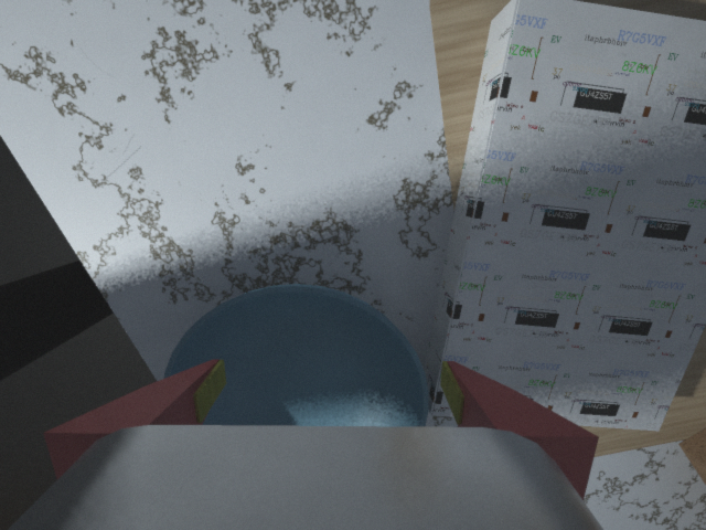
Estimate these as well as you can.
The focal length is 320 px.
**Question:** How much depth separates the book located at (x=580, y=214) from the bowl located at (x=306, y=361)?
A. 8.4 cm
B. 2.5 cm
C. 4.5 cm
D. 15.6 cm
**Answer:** C

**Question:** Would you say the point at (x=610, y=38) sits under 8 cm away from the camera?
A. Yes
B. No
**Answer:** B

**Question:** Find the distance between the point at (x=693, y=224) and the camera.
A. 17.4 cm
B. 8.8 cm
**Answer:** A

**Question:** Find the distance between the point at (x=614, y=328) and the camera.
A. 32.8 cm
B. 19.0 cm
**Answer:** B

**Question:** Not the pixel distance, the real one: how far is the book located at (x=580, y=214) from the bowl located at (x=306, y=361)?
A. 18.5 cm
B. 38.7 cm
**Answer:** A

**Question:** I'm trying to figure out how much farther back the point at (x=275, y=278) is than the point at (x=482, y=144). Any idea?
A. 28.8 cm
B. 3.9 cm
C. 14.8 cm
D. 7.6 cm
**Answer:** B

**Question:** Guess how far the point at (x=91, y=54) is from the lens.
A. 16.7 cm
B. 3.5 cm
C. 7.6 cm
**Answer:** A

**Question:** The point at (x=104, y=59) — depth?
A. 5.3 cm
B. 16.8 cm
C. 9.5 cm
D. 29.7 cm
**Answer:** B

